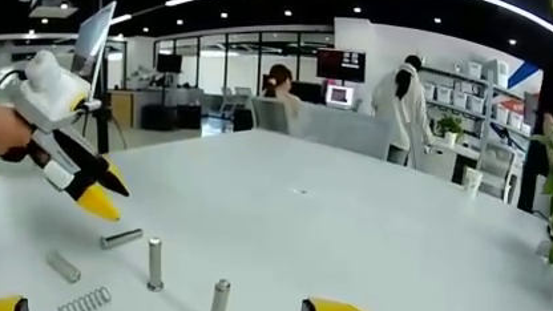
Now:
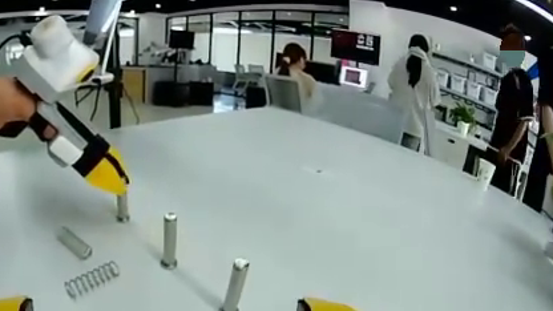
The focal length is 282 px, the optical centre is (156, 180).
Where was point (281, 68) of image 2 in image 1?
[267, 90]
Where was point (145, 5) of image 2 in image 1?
[133, 29]
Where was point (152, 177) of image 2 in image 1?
[142, 201]
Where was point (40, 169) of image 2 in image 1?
[30, 195]
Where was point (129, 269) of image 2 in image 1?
[119, 294]
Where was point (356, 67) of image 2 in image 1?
[342, 85]
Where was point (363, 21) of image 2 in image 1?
[348, 39]
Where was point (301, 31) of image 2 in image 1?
[287, 51]
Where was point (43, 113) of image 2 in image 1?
[37, 140]
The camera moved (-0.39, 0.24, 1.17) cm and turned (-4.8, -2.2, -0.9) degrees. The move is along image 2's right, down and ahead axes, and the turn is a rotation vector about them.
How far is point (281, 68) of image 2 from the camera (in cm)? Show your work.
Match in image 1: (267, 90)
Lens distortion: too large to triangulate
Estimated depth ≈ 226.5 cm
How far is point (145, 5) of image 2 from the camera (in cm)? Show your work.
Match in image 1: (133, 29)
Lens distortion: too large to triangulate
Estimated depth ≈ 472.5 cm
